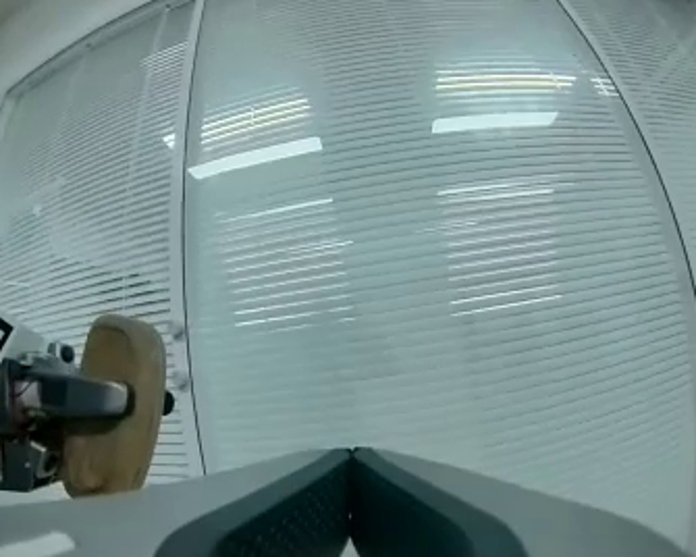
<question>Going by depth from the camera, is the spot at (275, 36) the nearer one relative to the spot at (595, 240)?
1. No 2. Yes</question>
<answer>1</answer>
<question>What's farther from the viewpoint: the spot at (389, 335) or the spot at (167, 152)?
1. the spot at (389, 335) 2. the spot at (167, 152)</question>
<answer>2</answer>
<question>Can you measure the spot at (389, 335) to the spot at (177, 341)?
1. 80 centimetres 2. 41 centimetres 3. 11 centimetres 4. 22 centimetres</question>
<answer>2</answer>
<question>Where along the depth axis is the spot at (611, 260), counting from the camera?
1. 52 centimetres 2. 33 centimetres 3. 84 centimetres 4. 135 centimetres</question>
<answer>1</answer>
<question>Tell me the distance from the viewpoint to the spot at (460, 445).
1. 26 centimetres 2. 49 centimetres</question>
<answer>2</answer>
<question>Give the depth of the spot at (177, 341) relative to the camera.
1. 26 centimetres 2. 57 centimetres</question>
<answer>2</answer>
